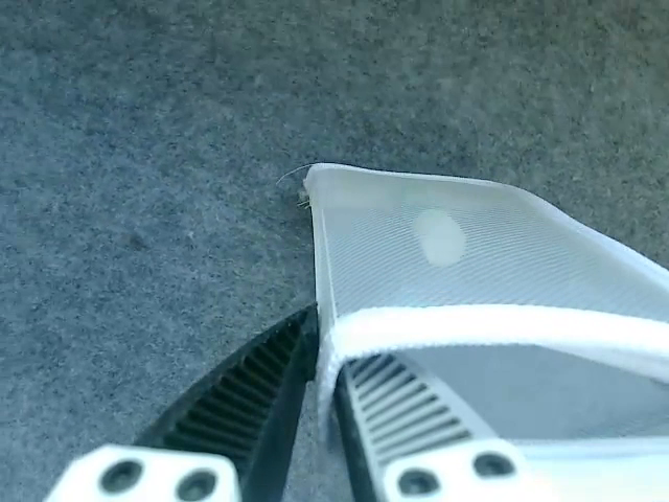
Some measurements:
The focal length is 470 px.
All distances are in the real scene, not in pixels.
distance from the spot at <450, 60> to the spot at <386, 359> is roughly 27.8 centimetres
Looking through the camera, the grey worktop at <137, 157> is about 30.7 centimetres away.
Measured point to point, the grey worktop at <137, 157> and the spot at <489, 84> are 24.0 centimetres apart.
